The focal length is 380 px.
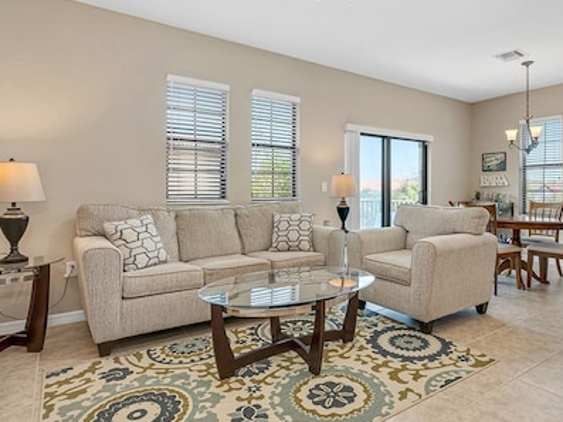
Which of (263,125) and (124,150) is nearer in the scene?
(124,150)

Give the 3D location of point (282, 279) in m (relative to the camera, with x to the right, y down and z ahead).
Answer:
(0.03, 0.48, 2.74)

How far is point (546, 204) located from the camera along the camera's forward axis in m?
4.85

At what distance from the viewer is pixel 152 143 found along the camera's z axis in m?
3.86

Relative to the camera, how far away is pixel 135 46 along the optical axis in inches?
148

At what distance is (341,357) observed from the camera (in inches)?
100

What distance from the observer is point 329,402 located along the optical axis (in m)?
2.02

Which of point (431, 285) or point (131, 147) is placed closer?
point (431, 285)

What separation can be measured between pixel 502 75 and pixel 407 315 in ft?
13.2

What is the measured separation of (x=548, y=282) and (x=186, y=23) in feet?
16.3

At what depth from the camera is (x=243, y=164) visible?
433cm

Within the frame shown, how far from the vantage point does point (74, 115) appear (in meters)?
3.52

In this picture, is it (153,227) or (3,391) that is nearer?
(3,391)

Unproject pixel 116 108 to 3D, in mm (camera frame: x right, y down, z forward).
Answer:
(-1474, -953, 3691)

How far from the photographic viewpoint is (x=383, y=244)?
3622 millimetres

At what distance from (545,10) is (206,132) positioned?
11.3ft

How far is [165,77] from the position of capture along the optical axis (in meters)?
3.90

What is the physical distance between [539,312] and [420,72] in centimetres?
340

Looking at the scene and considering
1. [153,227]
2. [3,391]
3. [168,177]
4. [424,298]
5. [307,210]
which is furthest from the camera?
[307,210]

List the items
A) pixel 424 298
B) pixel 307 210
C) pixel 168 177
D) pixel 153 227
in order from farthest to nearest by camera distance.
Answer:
pixel 307 210 → pixel 168 177 → pixel 153 227 → pixel 424 298

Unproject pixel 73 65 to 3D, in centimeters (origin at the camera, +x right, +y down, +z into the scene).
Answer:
(-176, -126, 350)

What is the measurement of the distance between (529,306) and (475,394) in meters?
1.95

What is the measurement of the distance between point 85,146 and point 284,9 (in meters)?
2.14
